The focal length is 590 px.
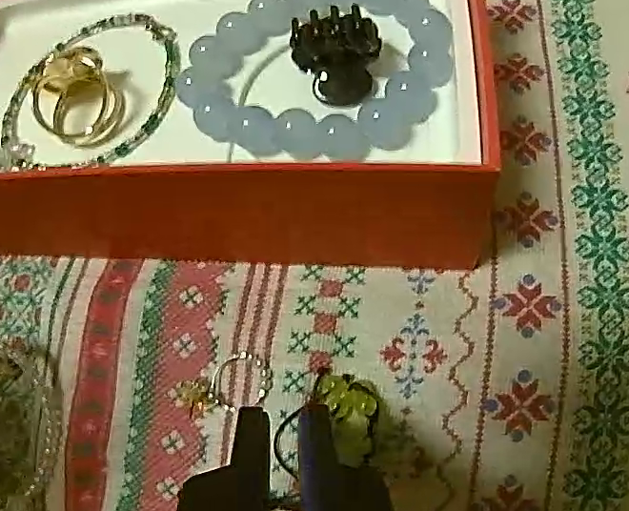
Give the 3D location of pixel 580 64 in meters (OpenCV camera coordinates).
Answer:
(0.094, -0.067, 0.184)

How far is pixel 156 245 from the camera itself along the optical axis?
0.17 meters

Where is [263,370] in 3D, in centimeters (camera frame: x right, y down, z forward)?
(-1.4, 3.2, 16.3)

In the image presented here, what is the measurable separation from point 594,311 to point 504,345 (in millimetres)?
28

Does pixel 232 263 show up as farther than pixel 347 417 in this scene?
Yes

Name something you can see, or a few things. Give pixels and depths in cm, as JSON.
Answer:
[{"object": "red box", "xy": [188, 213], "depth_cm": 14.5}]

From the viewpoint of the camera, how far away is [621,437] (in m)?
0.14

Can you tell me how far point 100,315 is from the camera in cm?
17.5

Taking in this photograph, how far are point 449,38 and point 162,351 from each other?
4.77 inches

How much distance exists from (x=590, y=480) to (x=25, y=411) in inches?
6.78

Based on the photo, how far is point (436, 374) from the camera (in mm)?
156

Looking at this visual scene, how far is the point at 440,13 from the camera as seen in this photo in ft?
0.49

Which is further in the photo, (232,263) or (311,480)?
(232,263)

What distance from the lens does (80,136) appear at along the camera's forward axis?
158 mm

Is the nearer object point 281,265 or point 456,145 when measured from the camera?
point 456,145

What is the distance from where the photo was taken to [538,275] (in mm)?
159

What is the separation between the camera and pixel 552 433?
0.470 ft

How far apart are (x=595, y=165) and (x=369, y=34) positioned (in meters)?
0.08
